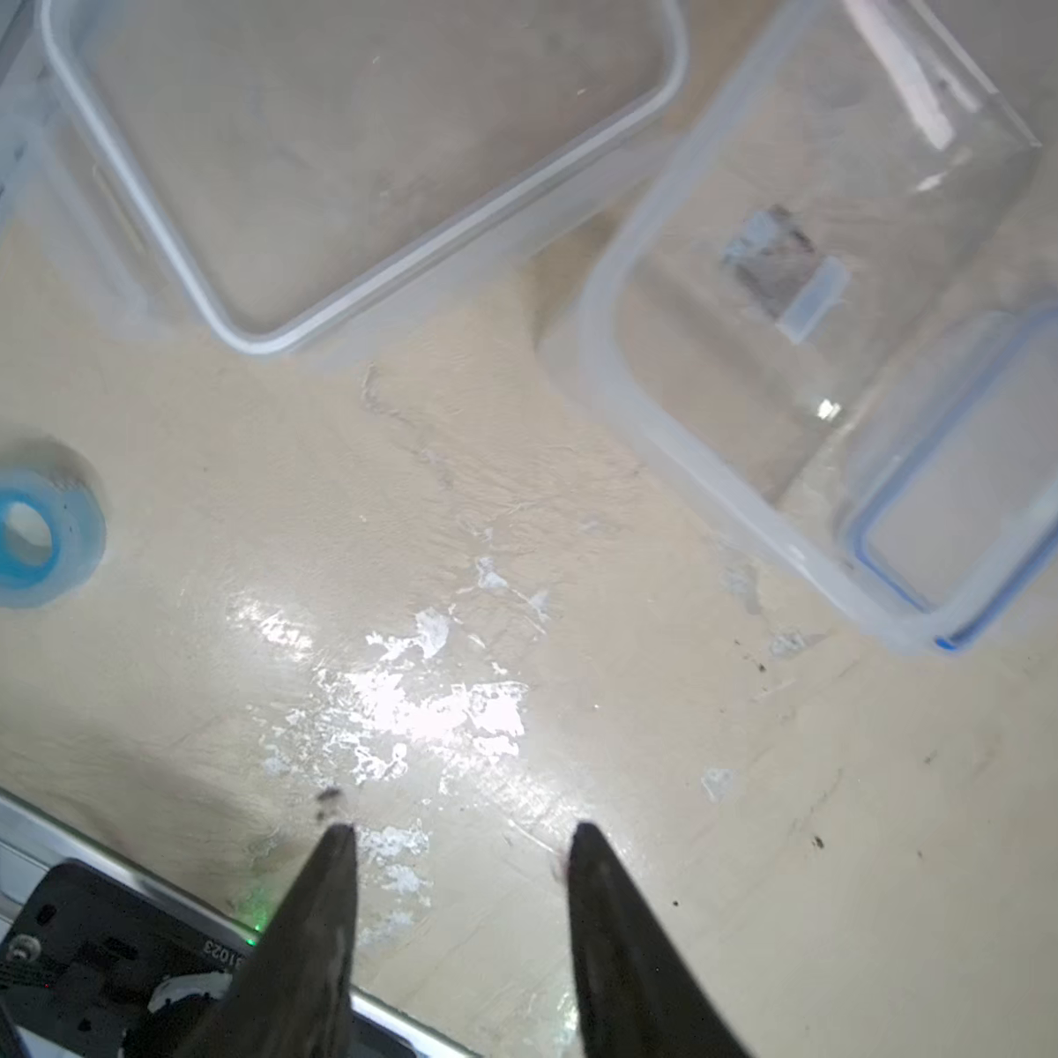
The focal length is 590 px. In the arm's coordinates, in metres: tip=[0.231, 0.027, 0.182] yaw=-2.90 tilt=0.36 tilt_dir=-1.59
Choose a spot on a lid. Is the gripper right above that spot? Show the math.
Lid: pixel (313, 141)
Where the gripper would land: (429, 587)
Error right in the picture ≈ -0.042 m
Error up in the picture ≈ 0.167 m
Picture right, in the arm's axes = (cos(yaw), sin(yaw)) = (cos(-2.90), sin(-2.90)) = (-0.971, -0.239)
Picture up, in the arm's axes = (-sin(yaw), cos(yaw)) = (0.239, -0.971)
Move = error right · picture right + error up · picture up = -0.042 · (-0.971, -0.239) + 0.167 · (0.239, -0.971) = (0.081, -0.152) m
Goal = tip + move = (0.231, 0.027) + (0.081, -0.152) = (0.312, -0.125) m
Length of the move = √(0.081² + (-0.152)²) = 0.172 m
Lined up (within 0.02 m)? 0.172 ≥ 0.02, so no
